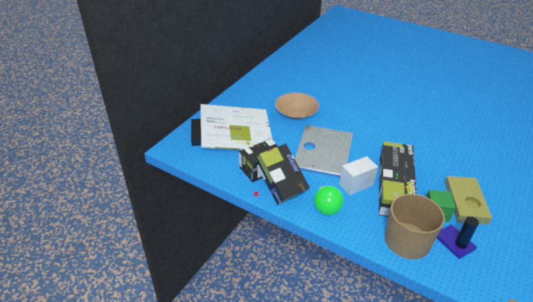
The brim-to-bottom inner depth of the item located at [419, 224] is 75 millimetres.
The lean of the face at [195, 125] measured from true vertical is 90 deg.
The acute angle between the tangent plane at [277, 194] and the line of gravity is 2 deg.
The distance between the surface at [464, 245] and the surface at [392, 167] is 201 millimetres.
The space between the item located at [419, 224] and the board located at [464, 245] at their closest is 11 millimetres.
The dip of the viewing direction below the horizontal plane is 40 deg.
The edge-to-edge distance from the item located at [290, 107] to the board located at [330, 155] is 18 millimetres.
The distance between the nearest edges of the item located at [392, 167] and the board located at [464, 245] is 48 millimetres.
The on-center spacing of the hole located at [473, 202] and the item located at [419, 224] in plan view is 166 millimetres.
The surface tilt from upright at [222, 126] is 80 deg.
